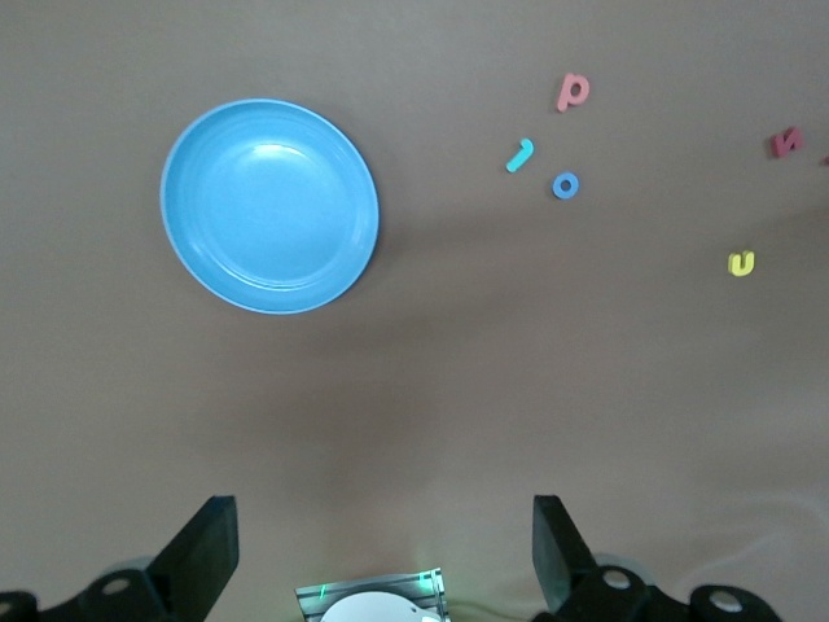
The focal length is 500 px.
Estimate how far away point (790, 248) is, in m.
0.53
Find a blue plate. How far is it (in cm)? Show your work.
Position in the image: (270, 205)
Endpoints: (189, 125), (350, 286)
Apparent span = √((350 - 189)² + (286 - 125)²) = 228 px
True span ≈ 20.1 cm
Distance from the camera = focal length × true span / apparent span = 500 × 20.1 / 228 = 44.1 cm
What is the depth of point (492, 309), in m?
0.54
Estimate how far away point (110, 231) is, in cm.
48.5
